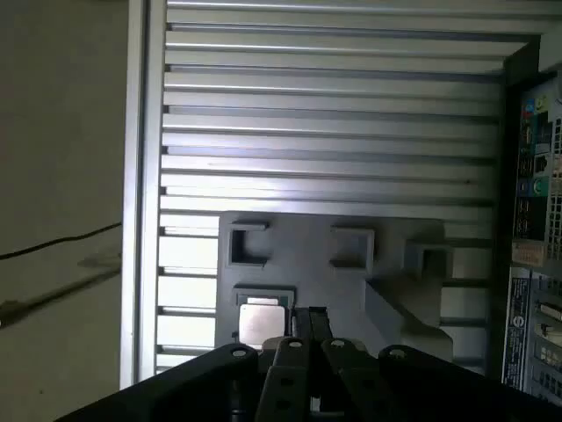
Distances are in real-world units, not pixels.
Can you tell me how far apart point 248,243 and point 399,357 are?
0.24m

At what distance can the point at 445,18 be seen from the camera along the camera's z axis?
32.9cm

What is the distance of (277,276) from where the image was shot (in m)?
0.34

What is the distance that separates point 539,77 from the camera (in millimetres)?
281

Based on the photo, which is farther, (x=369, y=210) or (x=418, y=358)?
(x=369, y=210)

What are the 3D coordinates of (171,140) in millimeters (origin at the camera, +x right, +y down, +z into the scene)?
(-108, -73, 339)

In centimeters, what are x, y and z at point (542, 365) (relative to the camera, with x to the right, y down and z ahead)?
(22.6, 13.0, 29.9)

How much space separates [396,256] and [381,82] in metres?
0.17

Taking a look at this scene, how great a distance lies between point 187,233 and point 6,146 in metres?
1.18

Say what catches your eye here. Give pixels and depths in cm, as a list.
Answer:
- cpu [261, 323]: 32.1 cm

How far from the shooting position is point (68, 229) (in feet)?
3.81

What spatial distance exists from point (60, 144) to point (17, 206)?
0.25 m

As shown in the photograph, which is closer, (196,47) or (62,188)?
(196,47)

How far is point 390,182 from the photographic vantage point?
0.34 m

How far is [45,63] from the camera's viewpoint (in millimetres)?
1150

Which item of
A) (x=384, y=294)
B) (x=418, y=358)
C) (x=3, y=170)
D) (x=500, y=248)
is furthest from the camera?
(x=3, y=170)

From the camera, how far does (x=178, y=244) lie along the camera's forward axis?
343 mm

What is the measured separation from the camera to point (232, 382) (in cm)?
10.1
